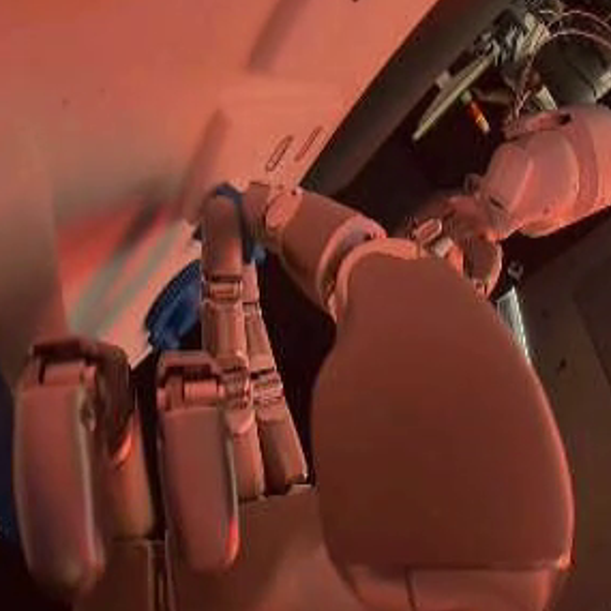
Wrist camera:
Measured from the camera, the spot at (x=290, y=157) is 7.2 inches away.
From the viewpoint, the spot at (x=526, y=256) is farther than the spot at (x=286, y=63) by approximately 83.3 inches.
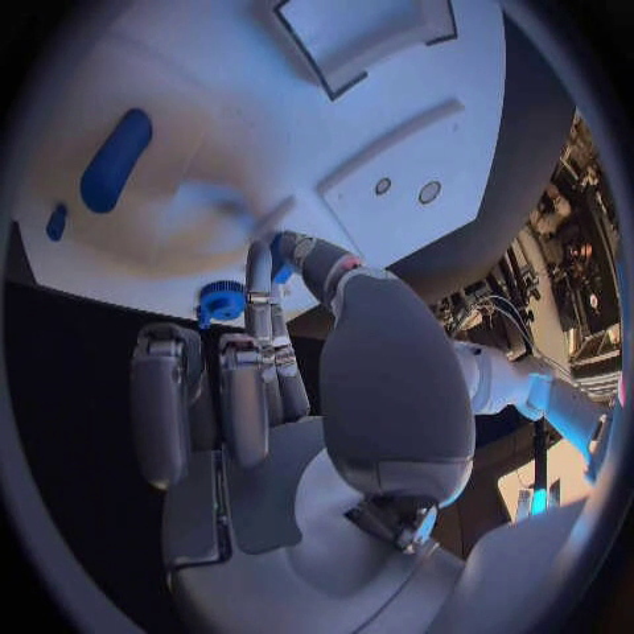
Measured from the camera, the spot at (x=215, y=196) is 3.8 inches away.
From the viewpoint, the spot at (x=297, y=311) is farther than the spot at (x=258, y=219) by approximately 6.8 inches.
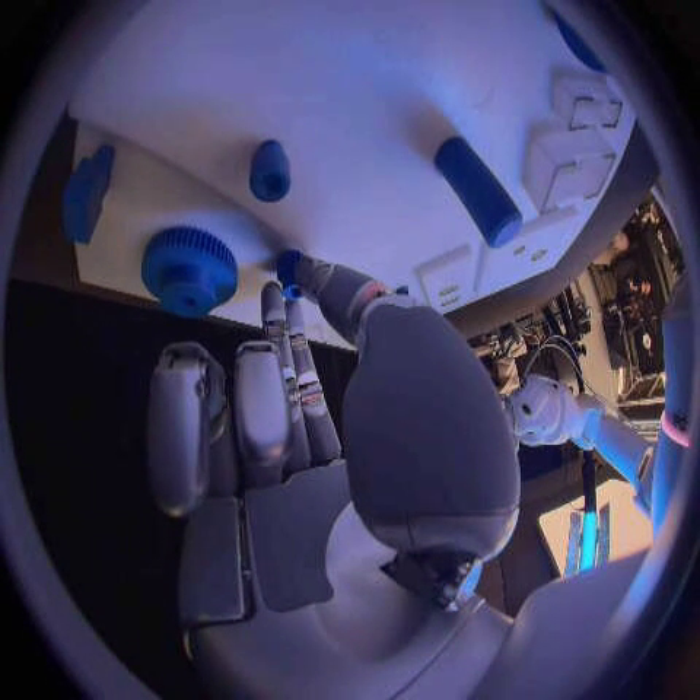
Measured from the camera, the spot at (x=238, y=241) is 3.7 inches away.
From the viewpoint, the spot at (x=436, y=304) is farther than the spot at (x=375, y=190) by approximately 5.9 inches.
